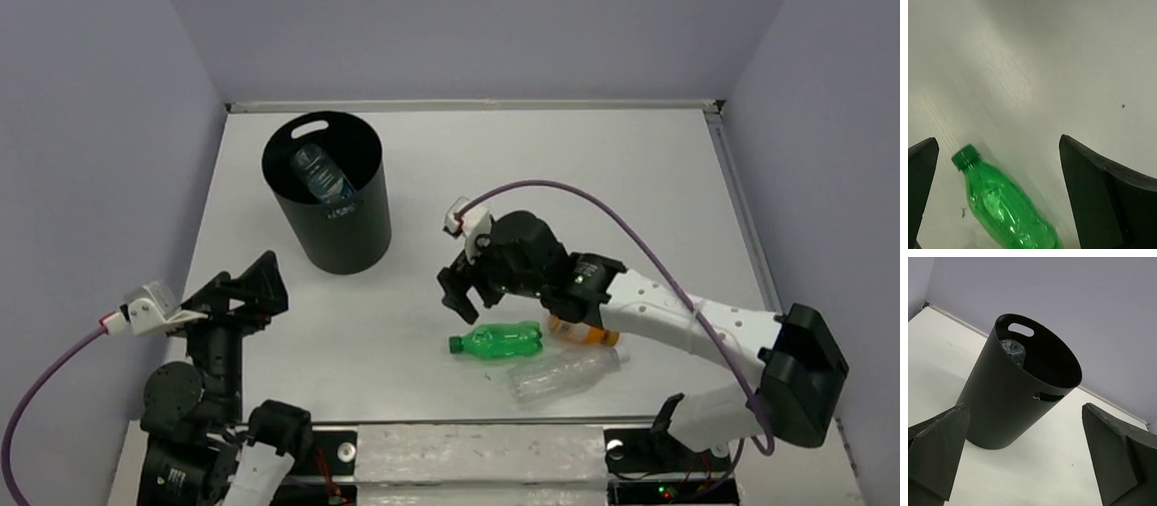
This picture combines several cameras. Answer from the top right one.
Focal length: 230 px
Can you tell me the distance from the gripper's fingers to the green bottle at (1005, 208) (millimeters)? Roughly is fine. About 130 mm from the green bottle at (1005, 208).
